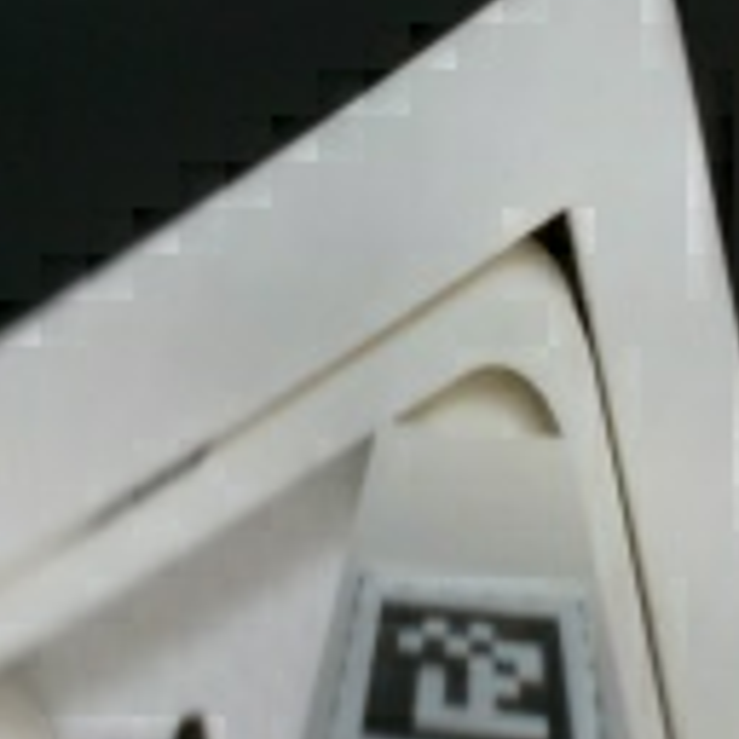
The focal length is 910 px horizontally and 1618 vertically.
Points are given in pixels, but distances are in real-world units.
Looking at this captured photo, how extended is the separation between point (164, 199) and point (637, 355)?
0.088 meters

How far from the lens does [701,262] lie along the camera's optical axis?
0.135m

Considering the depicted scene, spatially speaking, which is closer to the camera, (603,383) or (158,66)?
(603,383)

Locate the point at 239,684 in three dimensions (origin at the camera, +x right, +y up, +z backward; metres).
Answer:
(-0.025, -0.034, -0.181)

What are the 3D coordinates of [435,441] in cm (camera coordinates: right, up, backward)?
(1.0, -0.6, -14.3)

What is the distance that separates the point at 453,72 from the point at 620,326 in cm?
3.4

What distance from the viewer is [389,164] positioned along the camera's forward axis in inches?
5.50

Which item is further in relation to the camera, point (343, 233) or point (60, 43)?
point (60, 43)

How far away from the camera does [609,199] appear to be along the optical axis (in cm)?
13.6

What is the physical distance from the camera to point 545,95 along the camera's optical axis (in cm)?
13.6

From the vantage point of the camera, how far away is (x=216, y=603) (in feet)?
0.588

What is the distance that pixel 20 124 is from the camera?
6.89 inches

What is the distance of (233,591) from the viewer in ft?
0.586

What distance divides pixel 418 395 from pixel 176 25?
0.063 metres

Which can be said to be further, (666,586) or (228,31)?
(228,31)

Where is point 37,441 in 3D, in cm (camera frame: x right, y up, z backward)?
(-5.2, -0.6, -15.1)

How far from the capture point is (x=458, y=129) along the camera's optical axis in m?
0.138

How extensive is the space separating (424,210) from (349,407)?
21mm

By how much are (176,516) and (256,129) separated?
0.146ft

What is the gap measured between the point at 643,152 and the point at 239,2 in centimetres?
7.5

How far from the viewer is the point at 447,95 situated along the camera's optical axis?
137 millimetres
